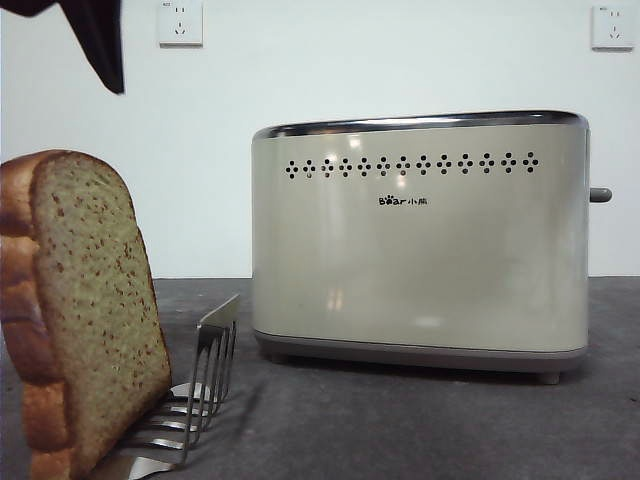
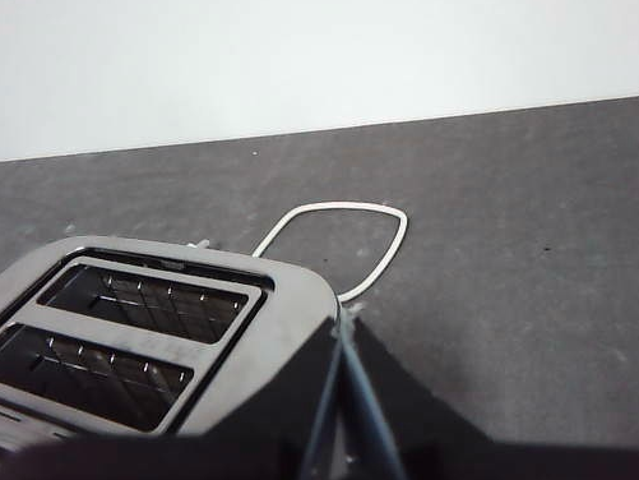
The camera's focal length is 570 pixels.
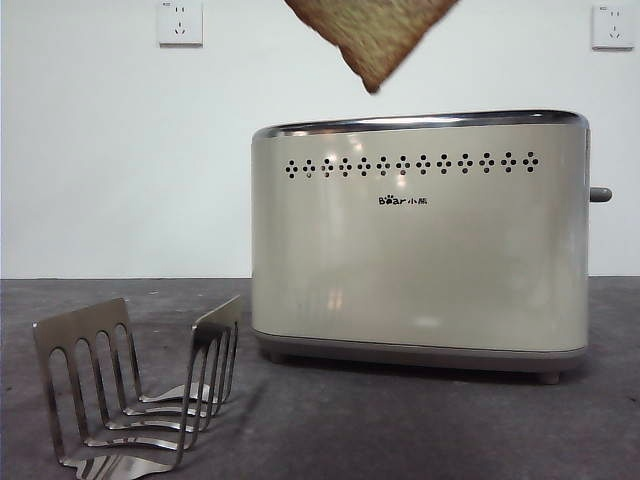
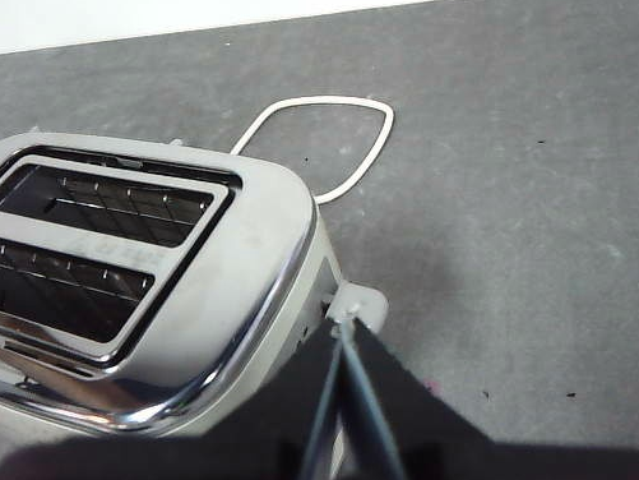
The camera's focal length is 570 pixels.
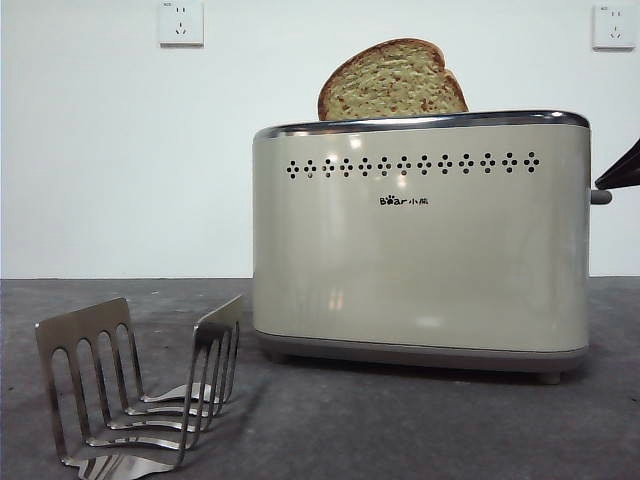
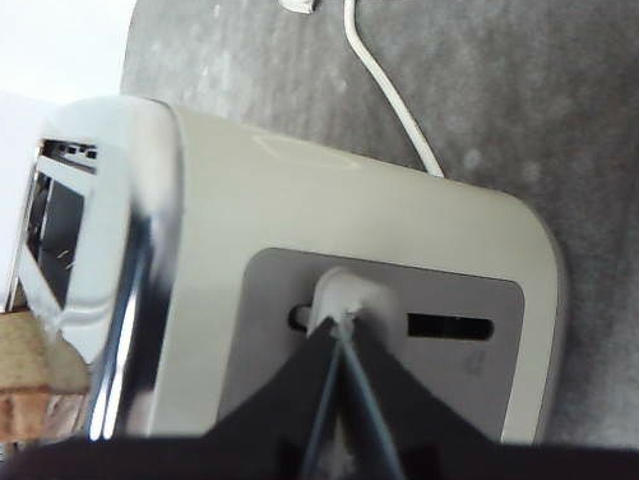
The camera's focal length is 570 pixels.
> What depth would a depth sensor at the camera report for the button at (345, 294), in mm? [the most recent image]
148 mm
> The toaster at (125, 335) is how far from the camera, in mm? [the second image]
323 mm
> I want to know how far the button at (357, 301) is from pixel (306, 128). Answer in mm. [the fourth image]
354 mm
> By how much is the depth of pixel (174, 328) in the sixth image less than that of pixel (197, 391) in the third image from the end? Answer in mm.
85 mm
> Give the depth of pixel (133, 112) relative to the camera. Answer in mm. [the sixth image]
164 mm
